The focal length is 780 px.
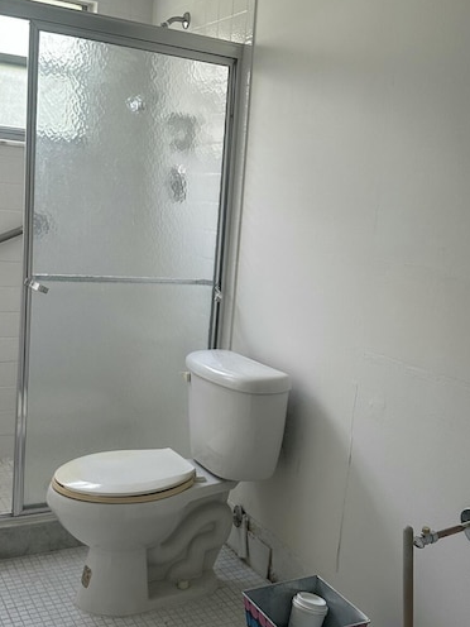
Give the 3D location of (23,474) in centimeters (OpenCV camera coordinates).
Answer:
(-76, 58, 282)

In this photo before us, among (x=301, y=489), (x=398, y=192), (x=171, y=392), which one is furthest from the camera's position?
(x=171, y=392)

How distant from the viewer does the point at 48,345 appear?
277cm

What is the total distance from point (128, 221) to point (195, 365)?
0.60 metres

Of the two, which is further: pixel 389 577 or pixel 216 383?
pixel 216 383

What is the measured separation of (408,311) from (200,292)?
1.15m

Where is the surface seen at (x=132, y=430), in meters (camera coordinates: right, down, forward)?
(-0.40, 0.45, 3.00)

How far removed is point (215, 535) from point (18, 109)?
2.11m

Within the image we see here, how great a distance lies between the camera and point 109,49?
8.92 ft

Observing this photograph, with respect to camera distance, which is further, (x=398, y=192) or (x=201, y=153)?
(x=201, y=153)

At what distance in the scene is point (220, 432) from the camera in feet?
8.45

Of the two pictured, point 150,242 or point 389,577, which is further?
point 150,242

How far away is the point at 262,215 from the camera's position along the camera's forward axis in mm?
2792

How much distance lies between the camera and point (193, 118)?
2.93 m

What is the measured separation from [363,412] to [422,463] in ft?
0.93

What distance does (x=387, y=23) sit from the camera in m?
2.15

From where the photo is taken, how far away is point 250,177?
113 inches

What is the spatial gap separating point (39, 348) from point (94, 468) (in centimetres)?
53

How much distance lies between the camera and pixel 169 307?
3.00 meters

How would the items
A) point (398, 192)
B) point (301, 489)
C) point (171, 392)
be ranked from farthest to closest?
1. point (171, 392)
2. point (301, 489)
3. point (398, 192)

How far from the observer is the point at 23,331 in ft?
8.93

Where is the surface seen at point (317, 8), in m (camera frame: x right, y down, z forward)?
(0.26, -0.97, 2.47)

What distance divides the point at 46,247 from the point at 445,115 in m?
1.43
